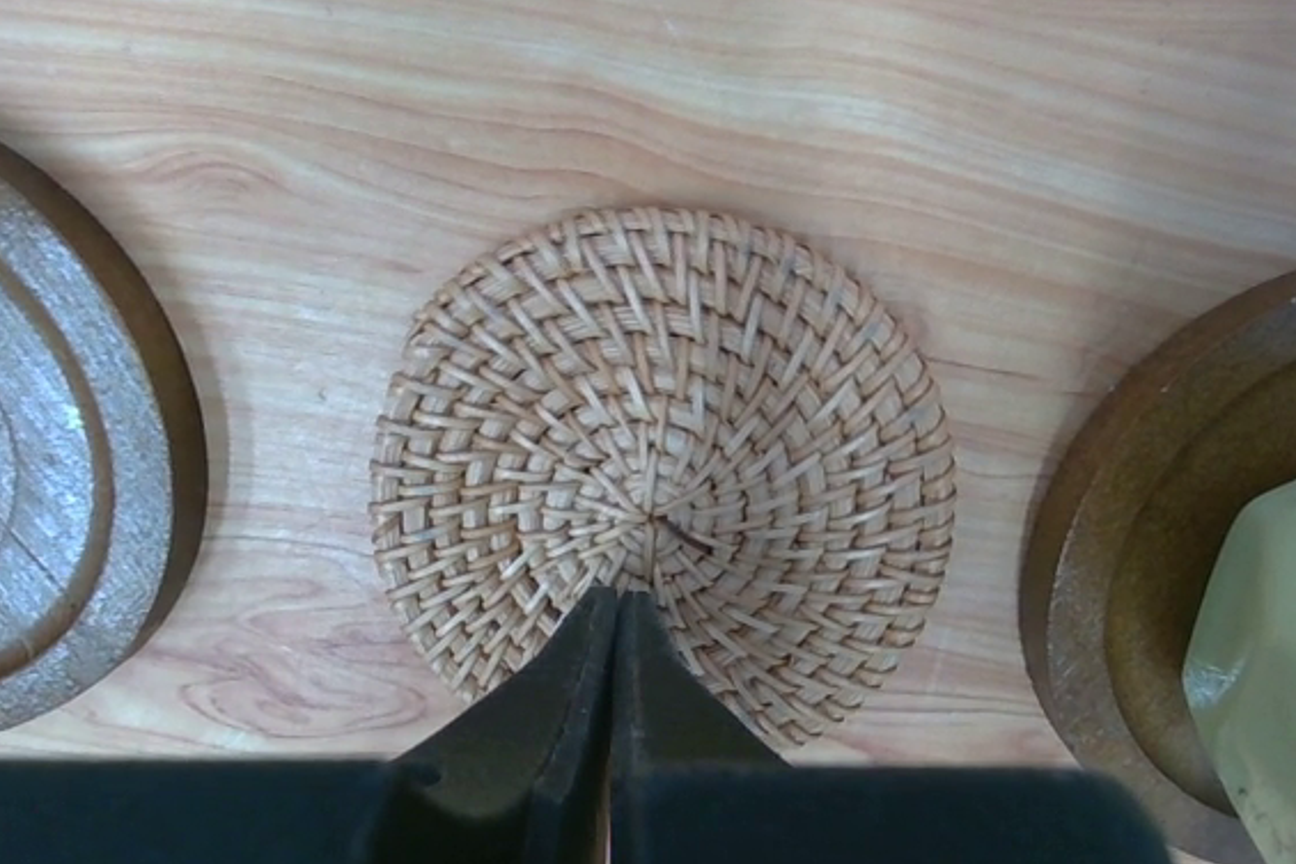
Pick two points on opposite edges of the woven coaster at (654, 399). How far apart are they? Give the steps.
Physical size: about 9.5 cm
Edges: (379, 425), (951, 509)
Size in pixels = sqrt((951 - 379)^2 + (509 - 425)^2) = 578 px
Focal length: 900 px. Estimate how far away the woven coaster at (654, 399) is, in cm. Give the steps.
Depth = focal length * physical size / size in pixels = 900 * 9.5 / 578 = 14.8 cm
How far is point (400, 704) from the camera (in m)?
0.17
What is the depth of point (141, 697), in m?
0.17
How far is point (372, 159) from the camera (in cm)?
13.7
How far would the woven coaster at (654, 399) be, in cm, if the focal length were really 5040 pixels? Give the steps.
Depth = focal length * physical size / size in pixels = 5040 * 9.5 / 578 = 82.8 cm
